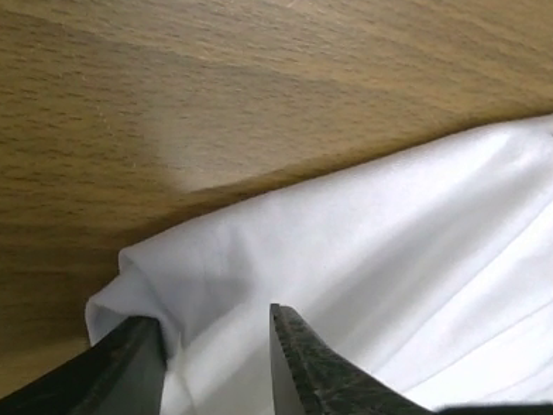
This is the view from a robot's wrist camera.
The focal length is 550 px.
[request] Find the depth of the spot at (469,120). In centimeters, please.
[reply] Around 17.7 centimetres.
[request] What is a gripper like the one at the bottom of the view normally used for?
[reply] It is normally used for grasping and moving objects.
[request] Is the spot at (430,218) at a shallower depth than the spot at (320,347)? Return a boolean.
[reply] false
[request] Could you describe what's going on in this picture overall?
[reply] A piece of white fabric with soft folds lies on a brown wood-grain surface. Two dark gripper fingers reach in from the bottom edge, close to the fabric. The rest of the surface in view is bare.
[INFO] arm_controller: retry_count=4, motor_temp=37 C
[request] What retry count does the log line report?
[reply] The log line reports a retry count of 4.
[request] Less than 26 centimetres from the camera: is that where the white cloth located at (462,235) is? Return a boolean.
[reply] true
[request] Tell me how far into the scene the spot at (86,126) sits, measured from the camera. In centimeters, please.
[reply] Close to 12.1 centimetres.
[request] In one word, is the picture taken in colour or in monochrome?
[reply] Colour
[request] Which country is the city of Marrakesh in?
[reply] Marrakesh is in Morocco.
